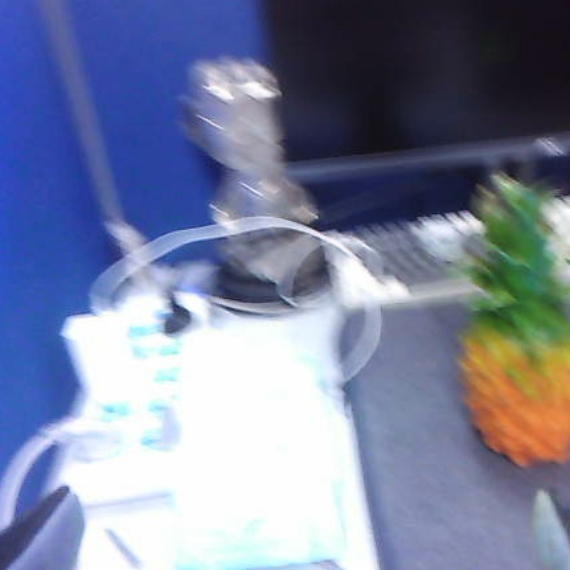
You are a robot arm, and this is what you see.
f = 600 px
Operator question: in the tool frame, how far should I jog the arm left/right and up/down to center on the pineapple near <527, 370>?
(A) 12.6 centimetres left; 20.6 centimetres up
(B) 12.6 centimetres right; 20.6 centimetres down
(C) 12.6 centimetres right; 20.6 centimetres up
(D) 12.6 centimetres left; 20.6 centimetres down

B

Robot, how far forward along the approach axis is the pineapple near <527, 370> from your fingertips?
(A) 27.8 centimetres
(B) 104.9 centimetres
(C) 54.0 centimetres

A

